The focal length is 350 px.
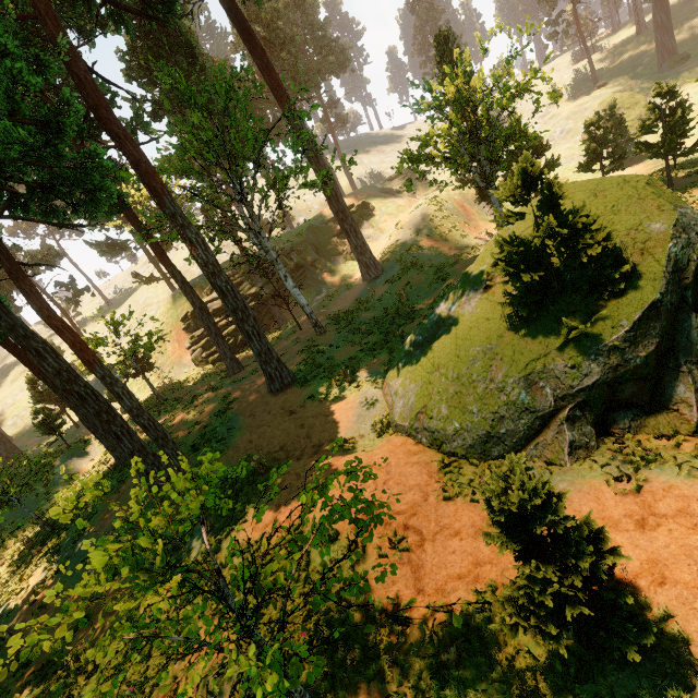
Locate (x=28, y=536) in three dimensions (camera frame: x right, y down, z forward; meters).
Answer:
(-18.24, 10.66, 19.89)

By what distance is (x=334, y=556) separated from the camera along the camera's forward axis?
28.1 ft

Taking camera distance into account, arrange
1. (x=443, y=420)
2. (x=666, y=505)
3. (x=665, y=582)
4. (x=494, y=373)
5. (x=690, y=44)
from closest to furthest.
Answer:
(x=665, y=582) → (x=666, y=505) → (x=494, y=373) → (x=443, y=420) → (x=690, y=44)

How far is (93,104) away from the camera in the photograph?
14688 millimetres

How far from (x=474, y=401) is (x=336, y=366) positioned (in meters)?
9.70

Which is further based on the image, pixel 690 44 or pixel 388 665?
pixel 690 44

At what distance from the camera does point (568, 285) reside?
9.19 metres

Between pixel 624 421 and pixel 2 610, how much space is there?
918 inches

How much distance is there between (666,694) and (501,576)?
2586 mm

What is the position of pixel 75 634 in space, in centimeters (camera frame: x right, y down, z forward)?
(-837, 873, 1069)

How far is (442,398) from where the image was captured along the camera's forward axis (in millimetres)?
10562

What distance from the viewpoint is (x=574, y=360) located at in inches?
328

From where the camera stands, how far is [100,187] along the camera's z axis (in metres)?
12.4

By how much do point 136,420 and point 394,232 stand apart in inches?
1220

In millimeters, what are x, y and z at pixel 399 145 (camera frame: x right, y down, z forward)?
(11525, -46224, 79312)

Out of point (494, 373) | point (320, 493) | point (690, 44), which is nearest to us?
point (320, 493)

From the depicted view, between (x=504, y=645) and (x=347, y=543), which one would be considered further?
(x=347, y=543)

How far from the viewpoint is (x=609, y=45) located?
64.3 meters

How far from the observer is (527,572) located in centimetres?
438

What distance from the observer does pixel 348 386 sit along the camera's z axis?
15.8 metres

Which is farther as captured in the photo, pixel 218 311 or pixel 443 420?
pixel 218 311

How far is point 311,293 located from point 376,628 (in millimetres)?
34908

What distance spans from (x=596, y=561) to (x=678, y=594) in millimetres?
2527
